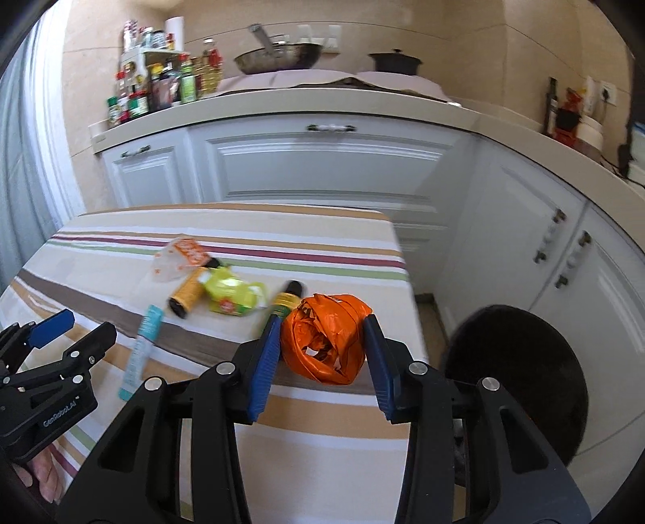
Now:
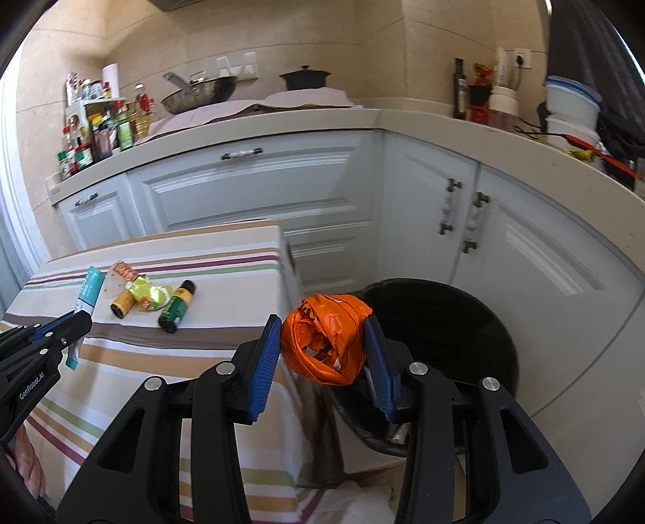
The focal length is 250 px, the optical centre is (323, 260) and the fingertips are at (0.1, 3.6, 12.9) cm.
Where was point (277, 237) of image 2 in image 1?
[392, 236]
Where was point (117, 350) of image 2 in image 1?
[176, 368]
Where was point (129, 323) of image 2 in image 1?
[195, 328]
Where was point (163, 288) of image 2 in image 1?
[254, 286]
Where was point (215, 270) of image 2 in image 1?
[320, 268]
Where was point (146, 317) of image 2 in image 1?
[224, 323]
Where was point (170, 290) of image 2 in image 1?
[265, 291]
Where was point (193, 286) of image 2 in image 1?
[300, 291]
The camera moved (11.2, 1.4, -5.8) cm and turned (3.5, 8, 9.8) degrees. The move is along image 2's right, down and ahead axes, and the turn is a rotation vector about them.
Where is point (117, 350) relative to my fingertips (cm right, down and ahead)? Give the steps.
In image 1: (176, 368)
Lens distortion: too large to triangulate
Depth ≈ 19.4 cm
Right of the camera ≈ -23.0 cm
Down from the camera ≈ 10.1 cm
From the fingertips = (right, down, depth) - fingertips = (-23.0, 10.1, 19.4) - (0.1, 3.6, 12.9) = (-23.1, 6.5, 6.5) cm
Is that point where the fingertips would close? no
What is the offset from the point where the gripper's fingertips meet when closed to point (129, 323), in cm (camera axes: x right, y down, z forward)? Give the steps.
In image 1: (195, 328)
Lens distortion: too large to triangulate
Depth ≈ 22.9 cm
Right of the camera ≈ -23.7 cm
Down from the camera ≈ 7.8 cm
From the fingertips = (right, down, depth) - fingertips = (-23.7, 7.8, 22.9) - (0.1, 3.6, 12.9) = (-23.8, 4.2, 10.0) cm
Is that point where the fingertips would close? no
